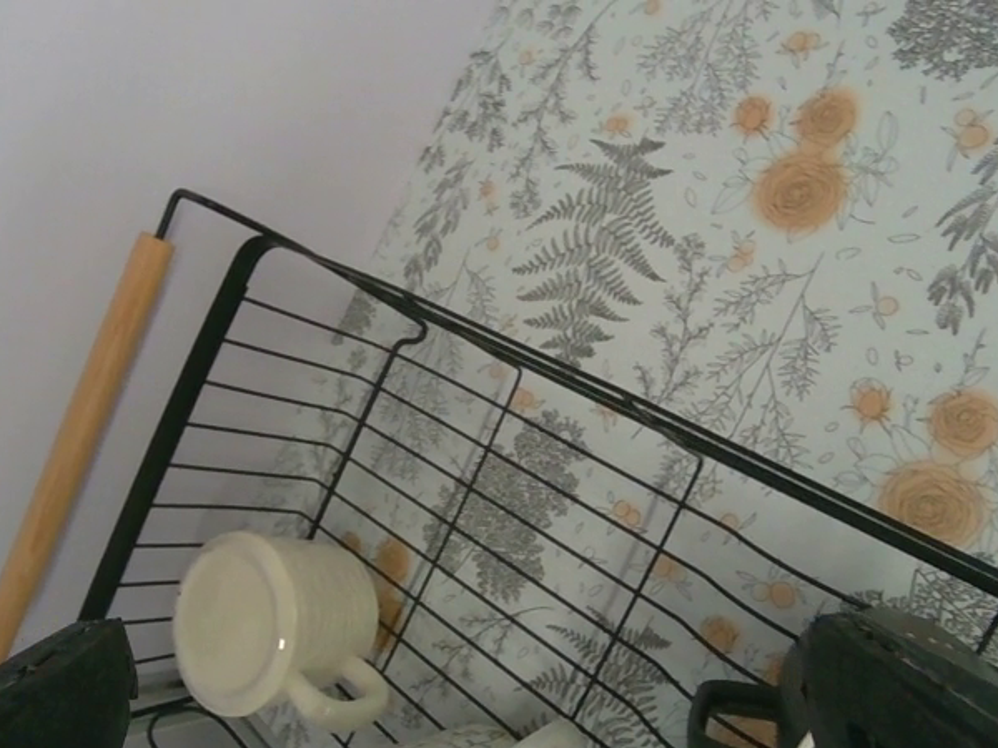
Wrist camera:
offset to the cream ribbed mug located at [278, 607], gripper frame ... left 9.8 cm, down 19.6 cm and forward 23.2 cm
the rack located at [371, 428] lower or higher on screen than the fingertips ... higher
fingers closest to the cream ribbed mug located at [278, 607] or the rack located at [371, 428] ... cream ribbed mug
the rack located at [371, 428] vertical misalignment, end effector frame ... down 15.9 cm
